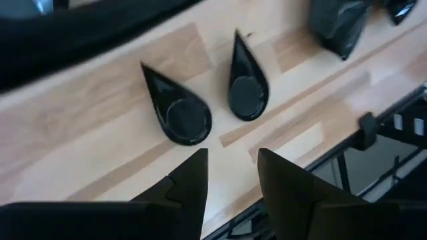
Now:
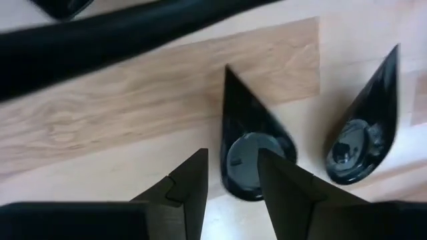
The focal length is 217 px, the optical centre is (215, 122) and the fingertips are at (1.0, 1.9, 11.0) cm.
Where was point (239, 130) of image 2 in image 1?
[167, 101]
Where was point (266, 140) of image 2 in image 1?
[187, 103]
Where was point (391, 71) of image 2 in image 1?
[243, 47]
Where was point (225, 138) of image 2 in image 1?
[158, 110]
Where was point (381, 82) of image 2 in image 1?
[241, 54]
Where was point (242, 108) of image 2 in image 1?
[162, 89]
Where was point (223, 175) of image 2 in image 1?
[165, 131]
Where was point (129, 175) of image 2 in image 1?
[106, 149]
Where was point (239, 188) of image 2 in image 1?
[177, 137]
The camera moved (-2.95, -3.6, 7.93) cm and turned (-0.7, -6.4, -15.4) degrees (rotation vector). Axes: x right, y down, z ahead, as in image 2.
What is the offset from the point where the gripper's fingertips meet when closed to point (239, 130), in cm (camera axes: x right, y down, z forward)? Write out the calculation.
Same point in image 1: (167, 101)
Lens distortion: small
Corrected for the turn = (167, 101) rotated by (0.7, 6.4, 15.4) degrees = (199, 90)
Parallax in x = 199 - 239 = -40 px
Pixels from centre = 199 - 215 = -16 px
Depth = (focal length * move right - pixels from centre * move ahead) / parallax = (217 * (-2.95) - (-16) * 7.93) / (-40) = (-640.15 - (-126.88)) / (-40) = -513.27 / (-40) = 12.8 cm
Right of the camera = (x - centre x) * depth / focal length = (239 - 215) * 12.8 / 217 = 1.4 cm
Down from the camera = (y - centre y) * depth / focal length = (130 - 122) * 12.8 / 217 = 0.5 cm
From the fingertips = (right, down, depth) - fingertips = (1.4, 0.5, 12.8) - (1.0, 1.9, 11.0) = (0.4, -1.4, 1.8) cm
Is that point where the fingertips would close? no
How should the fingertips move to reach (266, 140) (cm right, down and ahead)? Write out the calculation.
Same point in image 1: (187, 103)
Lens distortion: small
Corrected for the turn = (187, 103) rotated by (0.7, 6.4, 15.4) degrees = (217, 97)
Parallax in x = 217 - 266 = -49 px
Pixels from centre = 217 - 215 = 2 px
Depth = (focal length * move right - pixels from centre * move ahead) / parallax = (217 * (-2.95) - 2 * 7.93) / (-49) = (-640.15 - 15.86) / (-49) = -656.01 / (-49) = 13.4 cm
Right of the camera = (x - centre x) * depth / focal length = (266 - 215) * 13.4 / 217 = 3.1 cm
Down from the camera = (y - centre y) * depth / focal length = (140 - 122) * 13.4 / 217 = 1.1 cm
From the fingertips = (right, down, depth) - fingertips = (3.1, 1.1, 13.4) - (1.0, 1.9, 11.0) = (2.1, -0.8, 2.4) cm
Is that point where the fingertips would close? no
